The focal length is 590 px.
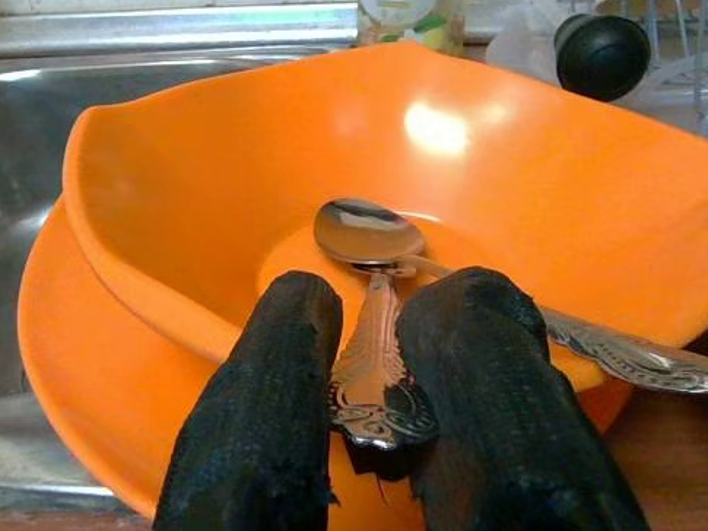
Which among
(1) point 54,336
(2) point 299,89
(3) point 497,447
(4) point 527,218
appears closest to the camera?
(3) point 497,447

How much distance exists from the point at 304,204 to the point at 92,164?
8.8cm

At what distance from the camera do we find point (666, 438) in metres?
0.168

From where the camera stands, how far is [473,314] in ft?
0.258

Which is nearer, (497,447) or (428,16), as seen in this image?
(497,447)

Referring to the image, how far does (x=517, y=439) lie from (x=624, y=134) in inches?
6.79

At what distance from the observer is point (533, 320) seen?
0.274 ft

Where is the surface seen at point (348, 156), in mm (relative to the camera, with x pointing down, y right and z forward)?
(-46, -3, 246)

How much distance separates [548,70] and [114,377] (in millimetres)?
313

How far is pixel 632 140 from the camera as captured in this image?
7.88 inches

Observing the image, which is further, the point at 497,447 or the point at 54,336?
the point at 54,336

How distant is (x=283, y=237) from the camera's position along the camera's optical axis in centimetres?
22.9

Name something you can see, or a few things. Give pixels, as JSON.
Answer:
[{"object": "spoon", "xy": [375, 273]}]

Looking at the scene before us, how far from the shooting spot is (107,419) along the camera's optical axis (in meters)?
0.151

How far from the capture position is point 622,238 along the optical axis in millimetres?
177

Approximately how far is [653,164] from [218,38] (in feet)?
1.370

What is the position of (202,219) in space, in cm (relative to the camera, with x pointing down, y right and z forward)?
(-1.6, -5.3, 20.3)

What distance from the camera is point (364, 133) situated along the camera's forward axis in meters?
0.247
